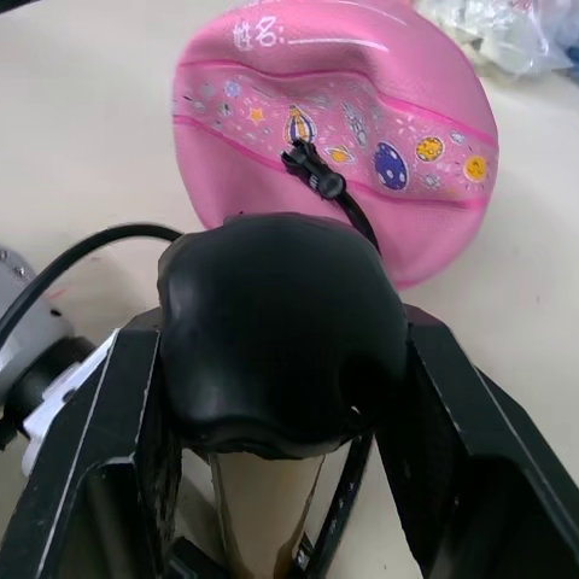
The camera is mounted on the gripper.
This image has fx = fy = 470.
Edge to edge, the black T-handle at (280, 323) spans 3.7 centimetres.
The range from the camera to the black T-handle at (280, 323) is 6.7 centimetres.
